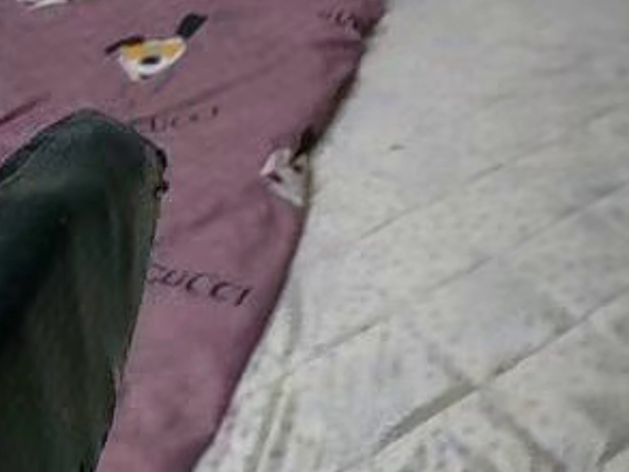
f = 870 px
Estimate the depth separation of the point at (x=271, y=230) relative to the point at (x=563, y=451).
Roughly 7.6in farther from the camera.

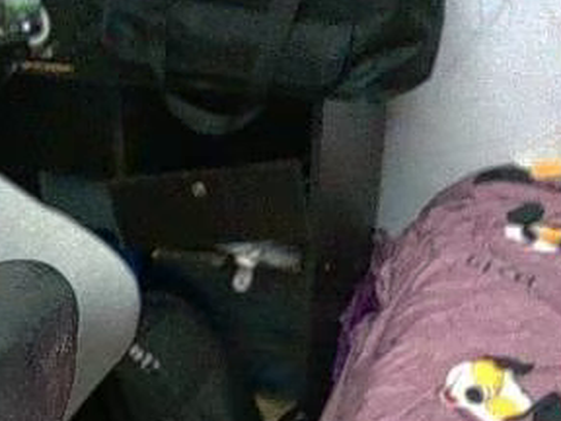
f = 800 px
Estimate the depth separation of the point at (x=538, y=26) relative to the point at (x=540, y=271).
Roughly 8.6in farther from the camera.

